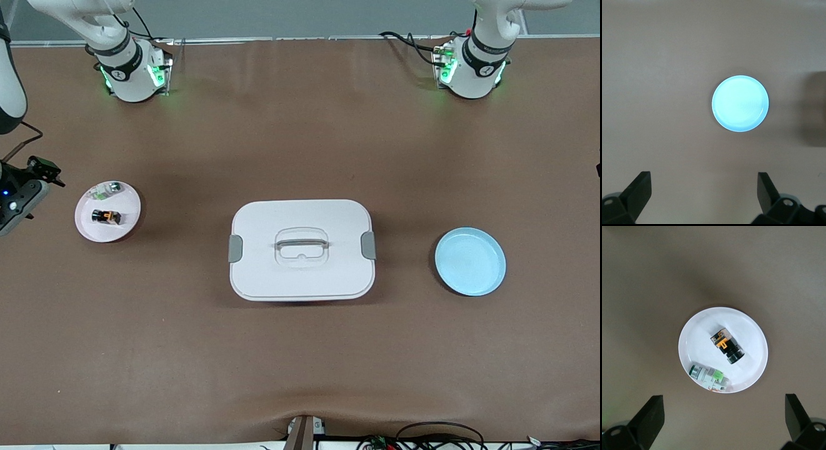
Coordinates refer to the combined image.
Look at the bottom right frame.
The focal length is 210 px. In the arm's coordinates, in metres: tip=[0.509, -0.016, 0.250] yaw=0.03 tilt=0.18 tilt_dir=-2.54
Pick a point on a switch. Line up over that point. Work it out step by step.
Switch: at (727, 346)
Going straight down, the gripper lands at: (750, 326)
Offset right in the picture: about -0.042 m
Offset up in the picture: about -0.034 m
Picture right, in the arm's axes = (cos(yaw), sin(yaw)) = (cos(0.03), sin(0.03)) = (1.000, 0.030)
Picture up, in the arm's axes = (-sin(yaw), cos(yaw)) = (-0.030, 1.000)
Move = offset right * picture right + offset up * picture up = -0.042 * (1.000, 0.030) + (-0.034) * (-0.030, 1.000) = (-0.041, -0.035) m
New position = tip + move = (0.509, -0.016) + (-0.041, -0.035) = (0.468, -0.051) m
Distance to move = sqrt((-0.041)^2 + (-0.035)^2) = 0.054 m
Lined up to begin with (within 0.02 m)? 0.054 >= 0.02, so no
